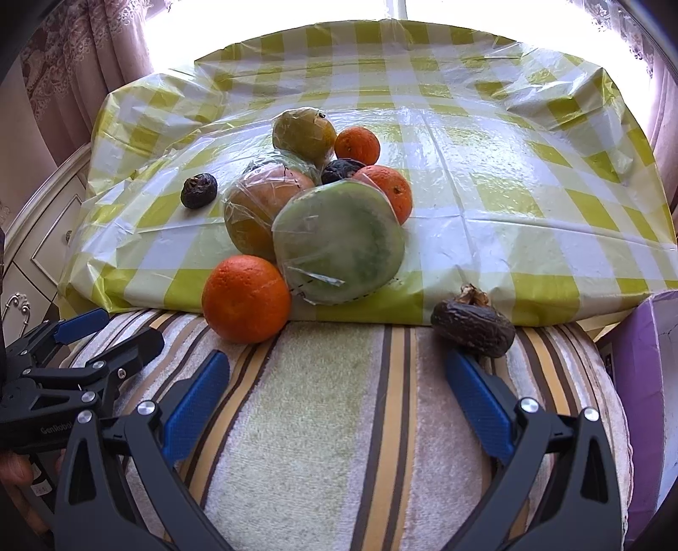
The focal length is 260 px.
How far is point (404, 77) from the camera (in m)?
0.39
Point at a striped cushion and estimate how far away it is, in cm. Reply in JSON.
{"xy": [337, 438], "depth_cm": 8.0}
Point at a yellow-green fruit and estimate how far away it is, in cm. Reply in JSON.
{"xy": [302, 131], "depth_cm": 18.5}
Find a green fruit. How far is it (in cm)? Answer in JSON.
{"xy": [337, 236], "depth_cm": 12.0}
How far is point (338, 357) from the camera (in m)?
0.11
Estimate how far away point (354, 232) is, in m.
0.12
